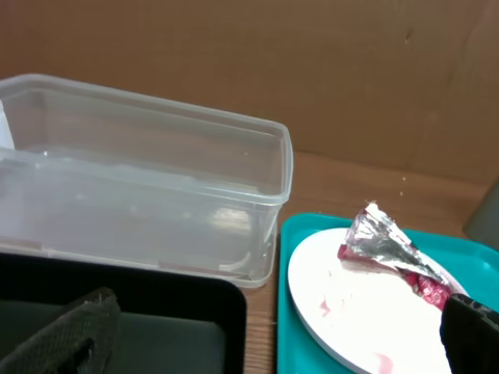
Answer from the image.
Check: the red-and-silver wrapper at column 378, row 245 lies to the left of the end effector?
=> No
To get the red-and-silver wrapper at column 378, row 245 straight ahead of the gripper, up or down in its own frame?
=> down
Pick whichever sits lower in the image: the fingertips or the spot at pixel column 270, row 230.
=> The fingertips
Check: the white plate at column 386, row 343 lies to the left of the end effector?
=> No
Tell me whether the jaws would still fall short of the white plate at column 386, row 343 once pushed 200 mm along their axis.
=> No
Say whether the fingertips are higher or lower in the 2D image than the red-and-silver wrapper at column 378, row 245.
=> Lower
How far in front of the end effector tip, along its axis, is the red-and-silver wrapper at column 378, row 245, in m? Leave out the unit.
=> 0.215
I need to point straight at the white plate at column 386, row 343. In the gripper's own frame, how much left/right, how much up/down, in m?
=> right: 0.090, then down: 0.174
